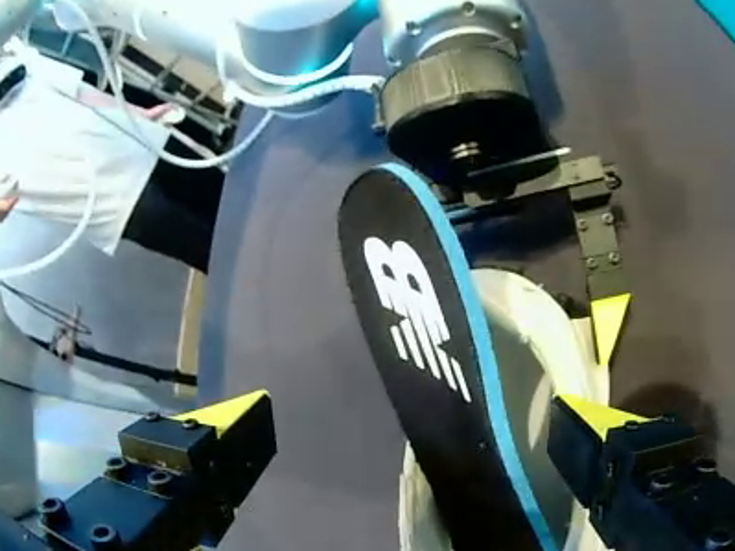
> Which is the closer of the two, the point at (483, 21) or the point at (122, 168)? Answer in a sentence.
Between the point at (483, 21) and the point at (122, 168), the one that comes first in depth is the point at (483, 21).
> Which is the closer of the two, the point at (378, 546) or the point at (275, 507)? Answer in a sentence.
Between the point at (378, 546) and the point at (275, 507), the one that comes first in depth is the point at (378, 546).
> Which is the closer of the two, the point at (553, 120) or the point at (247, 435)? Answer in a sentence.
Between the point at (553, 120) and the point at (247, 435), the one that comes first in depth is the point at (247, 435).
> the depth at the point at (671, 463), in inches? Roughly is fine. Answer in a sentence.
The estimated depth of the point at (671, 463) from the camera is 2 inches.
